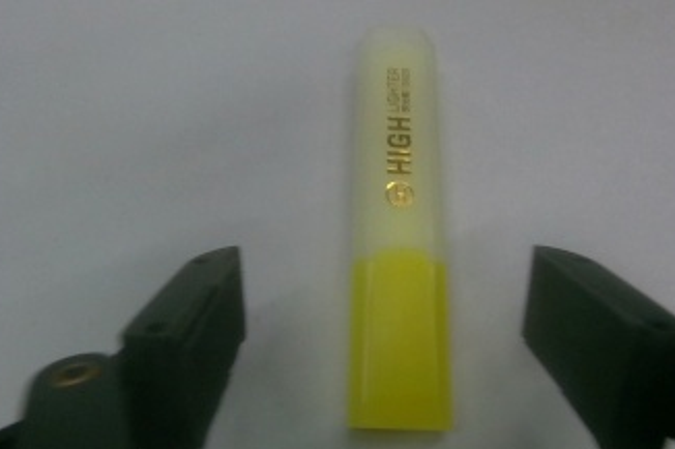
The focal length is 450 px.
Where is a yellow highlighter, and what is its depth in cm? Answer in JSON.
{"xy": [400, 377], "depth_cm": 11.1}
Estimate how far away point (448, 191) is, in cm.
13.8
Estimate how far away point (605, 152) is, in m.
0.14
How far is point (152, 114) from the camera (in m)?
0.15
